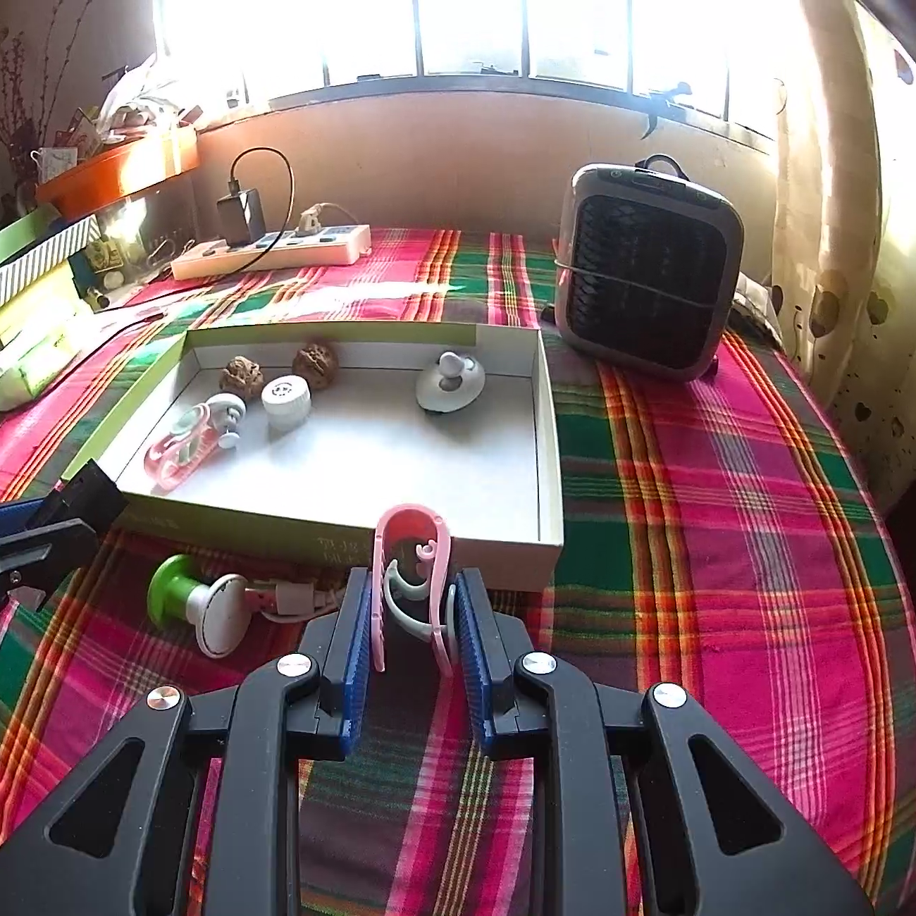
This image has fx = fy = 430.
If the camera fired its flash, would the white bottle cap at <285, 395> catch less of that light than the pink clip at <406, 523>? -> Yes
Which of the power strip or the white bottle cap at <285, 395> could a straight wire from the camera reach only using the longer length? -> The power strip
To turn away from the white bottle cap at <285, 395>, should the wrist camera pan left or right? -> Right
Suppose the wrist-camera picture is spun 180 degrees. Of the power strip or the white bottle cap at <285, 395>, which ends up closer to the image's top? -> The white bottle cap
With +z pointing forward from the camera, does the pink clip have the lesser z coordinate compared with the power strip? -> Yes
